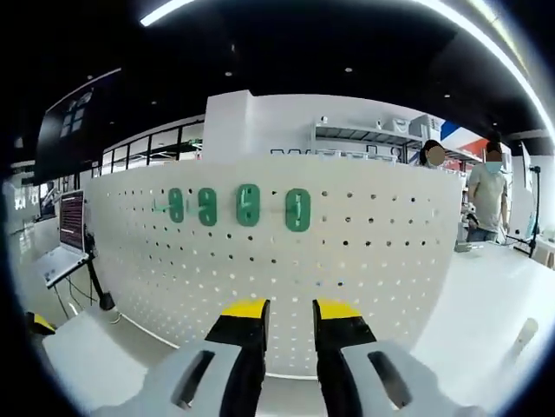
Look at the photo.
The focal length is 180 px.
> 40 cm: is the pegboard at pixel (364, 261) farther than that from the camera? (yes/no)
No
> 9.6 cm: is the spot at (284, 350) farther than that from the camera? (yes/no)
Yes
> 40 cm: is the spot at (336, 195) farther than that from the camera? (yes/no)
No
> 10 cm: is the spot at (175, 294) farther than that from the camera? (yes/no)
Yes
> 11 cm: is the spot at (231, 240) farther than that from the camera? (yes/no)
Yes
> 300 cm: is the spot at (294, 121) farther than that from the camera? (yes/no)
No
